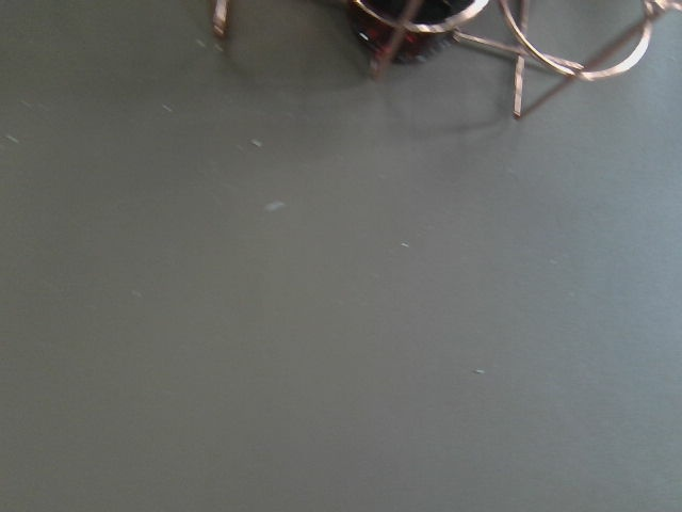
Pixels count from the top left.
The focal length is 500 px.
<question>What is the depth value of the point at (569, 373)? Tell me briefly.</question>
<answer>Around 28.4 centimetres.</answer>
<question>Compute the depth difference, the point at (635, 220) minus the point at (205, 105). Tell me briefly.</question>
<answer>About 4.0 centimetres further away.</answer>
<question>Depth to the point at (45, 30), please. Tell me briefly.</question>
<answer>It's 25.2 centimetres away.</answer>
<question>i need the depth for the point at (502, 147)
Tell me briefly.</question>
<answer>About 29.2 centimetres.</answer>
